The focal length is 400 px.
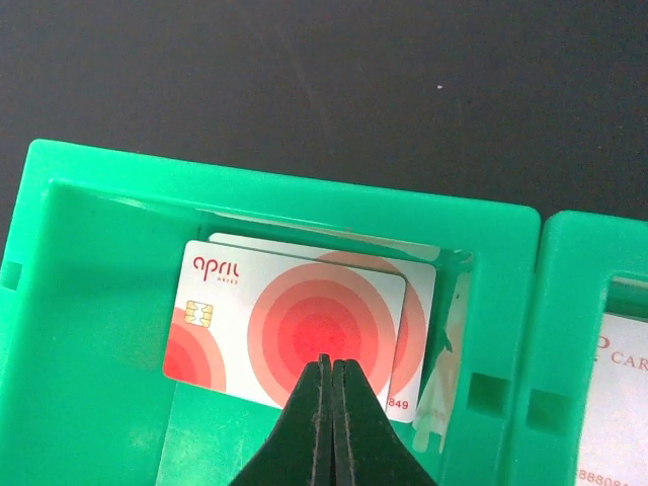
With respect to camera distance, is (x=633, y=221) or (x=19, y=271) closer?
(x=633, y=221)

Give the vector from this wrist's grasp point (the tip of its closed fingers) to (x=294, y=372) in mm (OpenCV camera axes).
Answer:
(-12, 12, 45)

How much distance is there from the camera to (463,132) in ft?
0.501

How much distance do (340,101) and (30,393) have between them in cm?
14.4

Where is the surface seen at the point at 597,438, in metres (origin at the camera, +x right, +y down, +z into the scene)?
(0.081, 0.057, 0.114)

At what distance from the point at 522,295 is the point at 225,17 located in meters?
0.181

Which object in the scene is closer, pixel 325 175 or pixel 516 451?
pixel 516 451

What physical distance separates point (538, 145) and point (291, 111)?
0.099 meters

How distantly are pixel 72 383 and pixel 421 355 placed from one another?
108 millimetres

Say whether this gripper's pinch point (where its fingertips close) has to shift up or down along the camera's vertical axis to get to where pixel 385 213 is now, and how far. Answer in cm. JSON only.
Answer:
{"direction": "up", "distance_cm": 3.9}

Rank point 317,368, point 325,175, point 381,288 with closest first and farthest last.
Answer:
point 317,368 → point 381,288 → point 325,175

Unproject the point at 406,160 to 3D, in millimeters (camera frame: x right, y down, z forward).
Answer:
(34, -33, 156)

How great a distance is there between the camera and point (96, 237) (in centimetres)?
11.2

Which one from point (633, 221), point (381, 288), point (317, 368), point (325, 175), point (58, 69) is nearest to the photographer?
point (633, 221)

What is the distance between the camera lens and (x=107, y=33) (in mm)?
199

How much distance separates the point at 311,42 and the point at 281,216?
0.402 ft

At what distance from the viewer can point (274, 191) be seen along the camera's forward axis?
3.28 inches

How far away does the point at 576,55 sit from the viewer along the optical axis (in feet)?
0.485

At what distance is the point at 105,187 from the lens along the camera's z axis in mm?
93

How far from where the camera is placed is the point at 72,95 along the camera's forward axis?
199mm

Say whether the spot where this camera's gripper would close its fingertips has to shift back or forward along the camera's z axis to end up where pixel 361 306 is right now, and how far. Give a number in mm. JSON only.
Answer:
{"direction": "forward", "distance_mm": 43}

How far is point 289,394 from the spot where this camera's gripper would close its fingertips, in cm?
5.1

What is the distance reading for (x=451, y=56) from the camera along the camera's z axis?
0.520ft

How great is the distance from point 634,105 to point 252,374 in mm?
169

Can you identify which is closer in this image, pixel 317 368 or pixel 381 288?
pixel 317 368

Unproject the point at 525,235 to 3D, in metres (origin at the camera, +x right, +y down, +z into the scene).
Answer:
(0.037, -0.002, 0.071)

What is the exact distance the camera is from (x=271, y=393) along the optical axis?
5.59 inches
